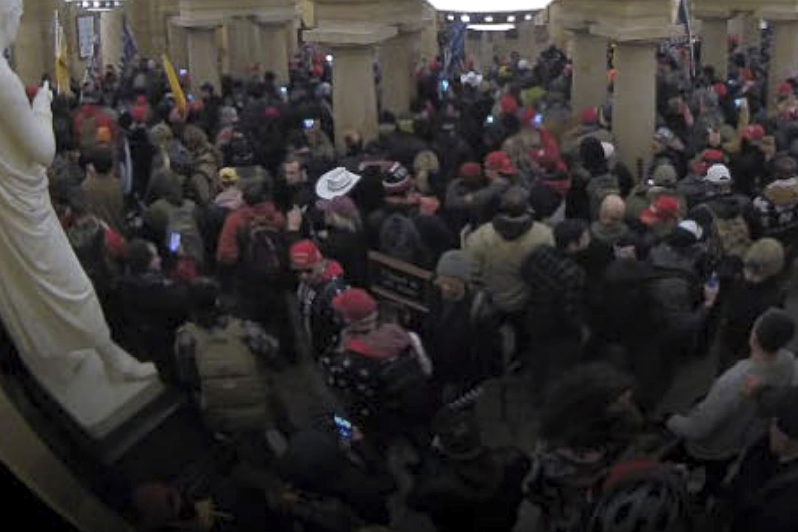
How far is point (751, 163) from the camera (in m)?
5.961
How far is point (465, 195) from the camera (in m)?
5.422
